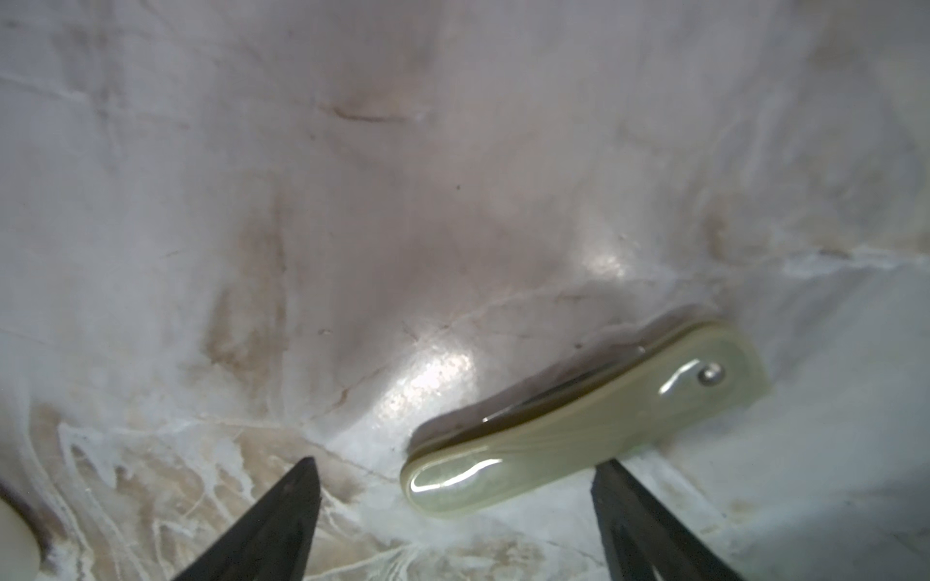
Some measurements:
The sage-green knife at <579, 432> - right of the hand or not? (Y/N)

Y

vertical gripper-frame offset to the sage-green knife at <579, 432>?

Moving 1.7 cm up aligns it.

